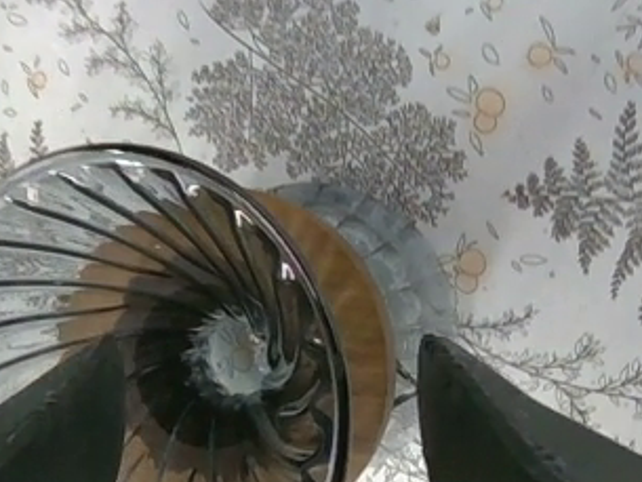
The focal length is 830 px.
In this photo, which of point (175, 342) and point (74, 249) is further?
point (175, 342)

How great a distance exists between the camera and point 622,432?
296mm

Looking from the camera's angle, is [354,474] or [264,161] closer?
[354,474]

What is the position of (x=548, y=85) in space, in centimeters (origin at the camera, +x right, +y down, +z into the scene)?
(8.3, -5.7, 30.6)

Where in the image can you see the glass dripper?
(142, 371)

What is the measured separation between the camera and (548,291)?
1.000ft

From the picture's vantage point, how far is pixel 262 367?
240 millimetres

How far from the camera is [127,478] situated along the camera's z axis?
0.220 metres

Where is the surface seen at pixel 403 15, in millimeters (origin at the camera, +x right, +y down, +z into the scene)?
(31, -87, 323)

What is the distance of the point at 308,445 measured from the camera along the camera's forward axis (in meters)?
0.195

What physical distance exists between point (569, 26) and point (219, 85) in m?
0.139

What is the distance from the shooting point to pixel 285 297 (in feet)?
0.715

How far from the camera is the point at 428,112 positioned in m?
0.319

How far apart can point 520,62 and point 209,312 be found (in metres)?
0.152

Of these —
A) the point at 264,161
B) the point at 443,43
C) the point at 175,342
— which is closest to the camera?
the point at 175,342

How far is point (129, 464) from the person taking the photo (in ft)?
0.738

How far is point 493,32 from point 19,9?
21.7cm

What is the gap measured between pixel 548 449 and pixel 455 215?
0.742 ft
